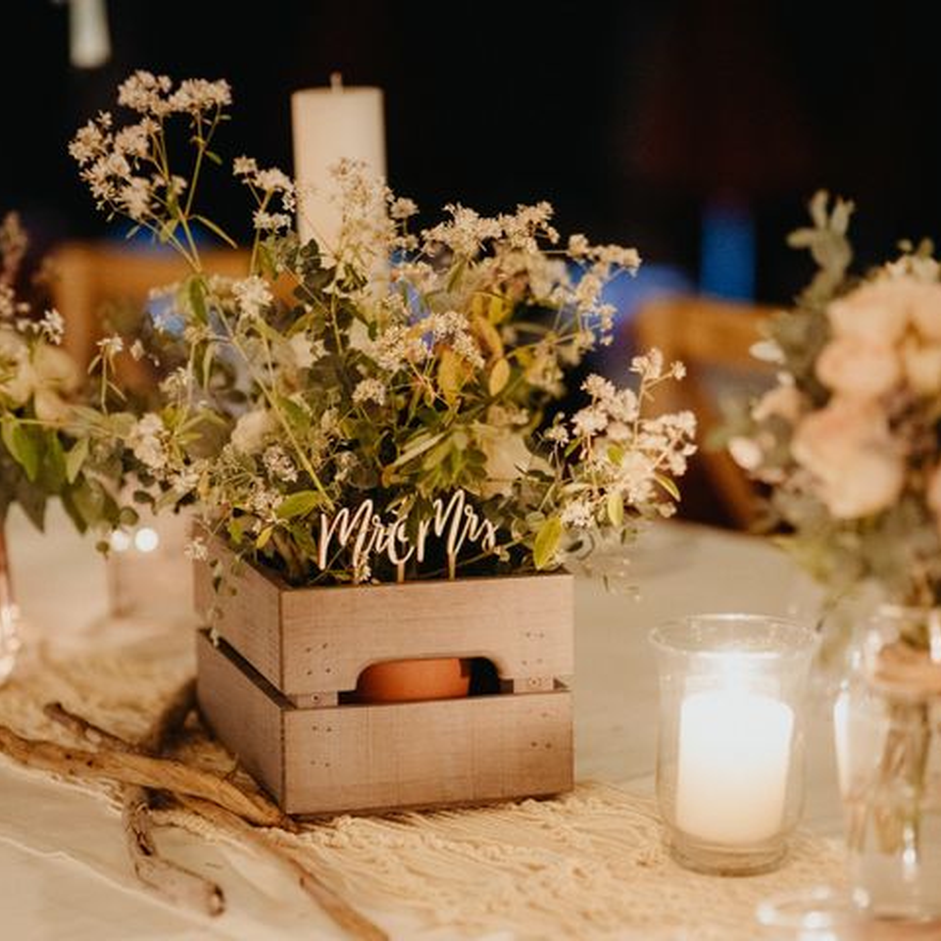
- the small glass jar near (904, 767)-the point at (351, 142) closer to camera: small glass jar near (904, 767)
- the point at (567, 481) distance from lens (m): 1.5
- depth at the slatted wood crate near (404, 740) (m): 1.5
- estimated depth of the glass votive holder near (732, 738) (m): 1.4
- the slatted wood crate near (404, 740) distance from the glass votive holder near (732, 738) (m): 0.2
